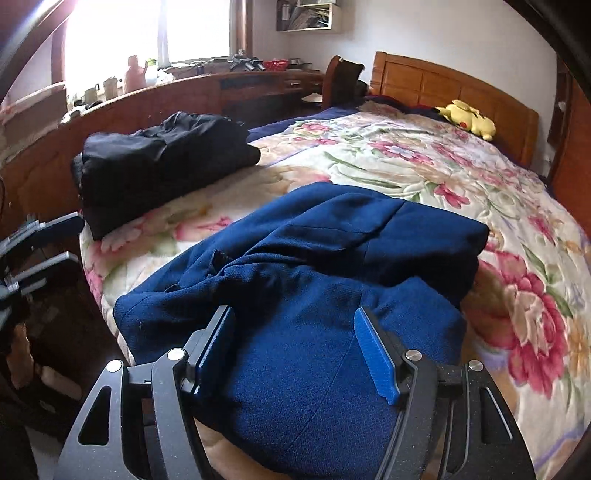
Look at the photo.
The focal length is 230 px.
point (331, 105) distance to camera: 0.917m.
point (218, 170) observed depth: 0.329m.
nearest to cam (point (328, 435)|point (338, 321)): Point (328, 435).
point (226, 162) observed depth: 0.333m.
